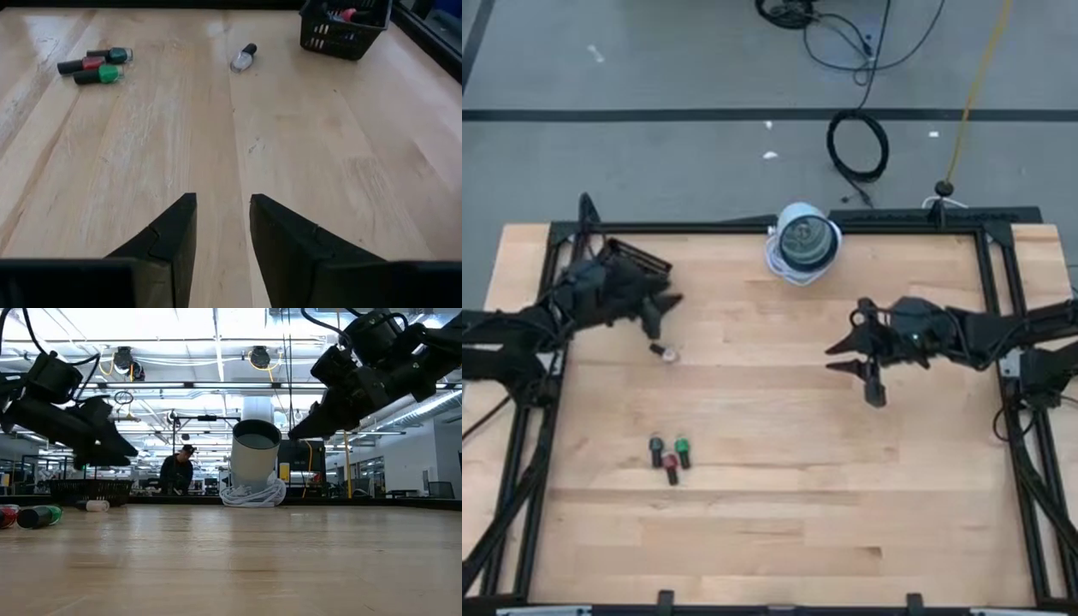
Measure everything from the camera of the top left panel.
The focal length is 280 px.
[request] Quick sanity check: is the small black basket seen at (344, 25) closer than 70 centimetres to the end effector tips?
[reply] yes
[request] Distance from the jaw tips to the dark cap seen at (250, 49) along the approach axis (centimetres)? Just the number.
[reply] 32.1
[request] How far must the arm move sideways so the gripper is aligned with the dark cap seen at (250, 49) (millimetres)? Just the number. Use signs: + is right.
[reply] +67
